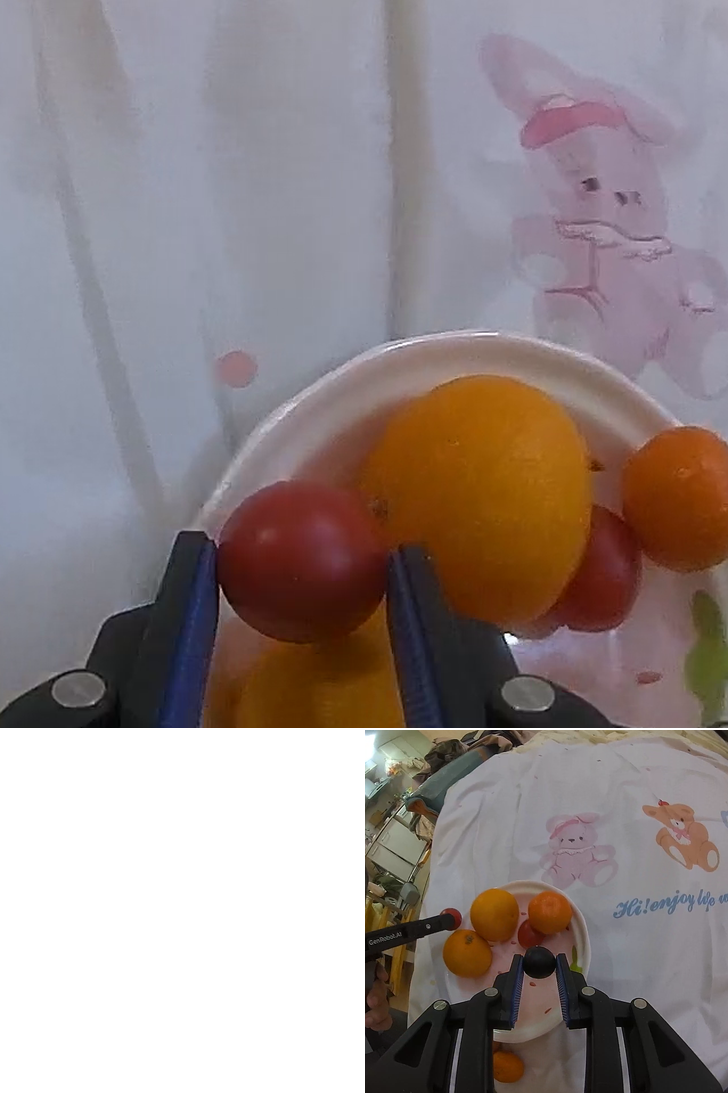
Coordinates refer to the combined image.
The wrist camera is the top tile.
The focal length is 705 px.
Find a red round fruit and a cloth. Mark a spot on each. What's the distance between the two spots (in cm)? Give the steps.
Red round fruit: at (302, 572), depth ~ 11.2 cm
Cloth: at (23, 199), depth ~ 16.9 cm
Offset across the image ~ 10.7 cm
Depth offset = 16.9 - 11.2 = 5.7 cm
Straight-line distance = sqrt(offset across the image**2 + depth offset**2) = sqrt(10.7**2 + 5.7**2) = 12.1 cm
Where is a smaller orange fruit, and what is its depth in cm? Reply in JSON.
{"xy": [686, 498], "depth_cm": 17.4}
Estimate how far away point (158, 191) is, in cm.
18.5
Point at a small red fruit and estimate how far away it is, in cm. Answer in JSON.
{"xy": [600, 577], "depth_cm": 18.2}
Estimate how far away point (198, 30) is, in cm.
20.4
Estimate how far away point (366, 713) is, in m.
0.12
